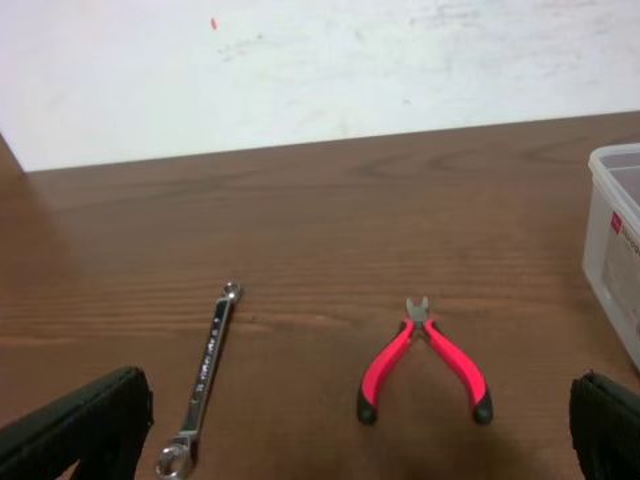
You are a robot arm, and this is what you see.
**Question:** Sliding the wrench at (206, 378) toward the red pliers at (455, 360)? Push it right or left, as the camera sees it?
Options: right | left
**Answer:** right

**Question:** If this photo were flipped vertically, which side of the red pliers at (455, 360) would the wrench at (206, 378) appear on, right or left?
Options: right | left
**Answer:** left

